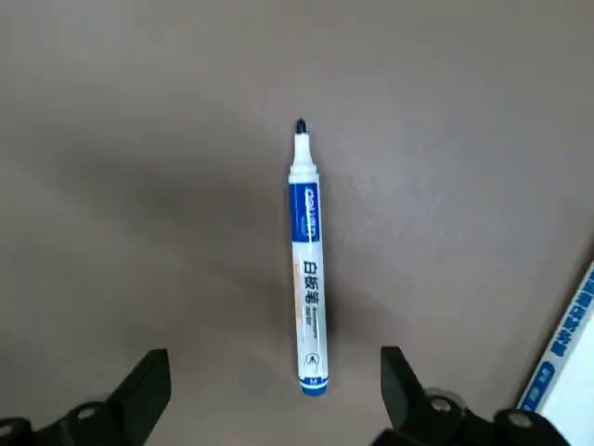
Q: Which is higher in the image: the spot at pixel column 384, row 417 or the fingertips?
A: In the image, the fingertips appear higher than the spot at pixel column 384, row 417.
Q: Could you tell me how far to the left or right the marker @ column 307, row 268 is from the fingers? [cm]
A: I'd say 1.3 cm to the right.
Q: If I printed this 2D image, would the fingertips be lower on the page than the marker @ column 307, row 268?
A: Yes.
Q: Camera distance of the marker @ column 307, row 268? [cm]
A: About 17.3 cm.
